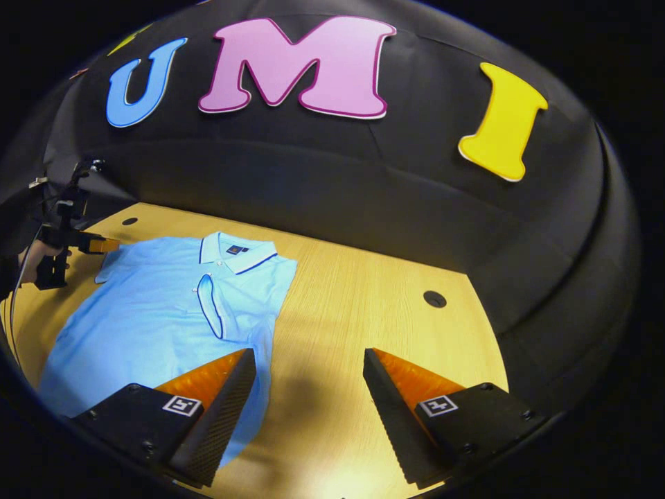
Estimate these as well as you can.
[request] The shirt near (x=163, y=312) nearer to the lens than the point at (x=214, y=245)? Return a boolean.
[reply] True
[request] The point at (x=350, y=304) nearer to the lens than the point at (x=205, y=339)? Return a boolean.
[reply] False
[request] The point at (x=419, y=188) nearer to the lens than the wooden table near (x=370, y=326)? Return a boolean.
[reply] False
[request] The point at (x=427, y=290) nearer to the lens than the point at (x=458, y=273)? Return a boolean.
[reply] True
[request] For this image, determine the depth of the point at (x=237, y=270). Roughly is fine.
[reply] ~39 cm.
